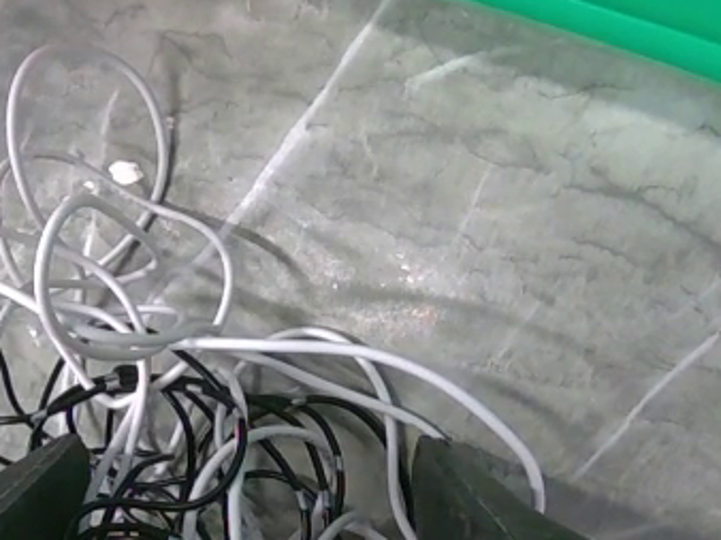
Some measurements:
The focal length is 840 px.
Query: What depth does the camera see pixel column 468, row 24 at?
Result: 0.143 m.
Query: Camera distance of pixel column 289, row 408?
Result: 0.155 m.
Query: I want to know how far pixel column 367, row 154 is from the camera.
Result: 0.151 m.
Query: Which is nearest the camera out of pixel column 284, row 212 and pixel column 33, row 389?
Result: Pixel column 284, row 212.
Query: Report the depth value at pixel column 335, row 107.
Result: 0.153 m.
Query: Where along the depth axis is pixel column 188, row 250, counting from the camera?
Result: 0.168 m.
